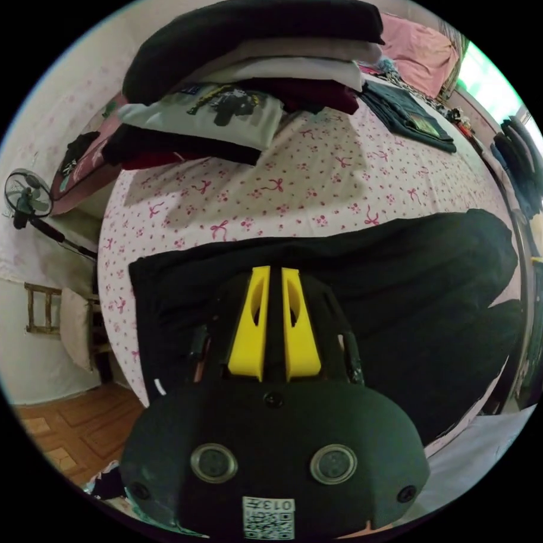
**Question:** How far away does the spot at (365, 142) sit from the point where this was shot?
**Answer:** The camera is 0.254 m from the spot at (365, 142).

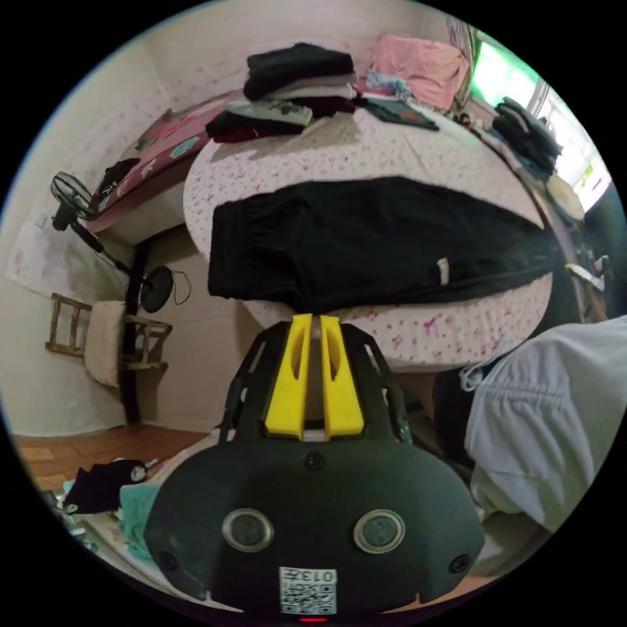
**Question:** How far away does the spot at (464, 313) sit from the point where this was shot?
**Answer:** The camera is 0.280 m from the spot at (464, 313).

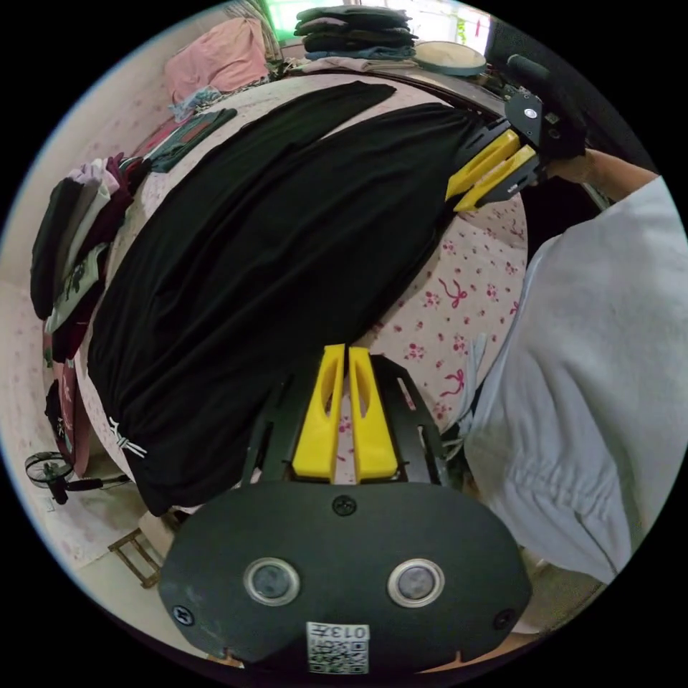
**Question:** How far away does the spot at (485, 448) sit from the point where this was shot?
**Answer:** The camera is 0.188 m from the spot at (485, 448).

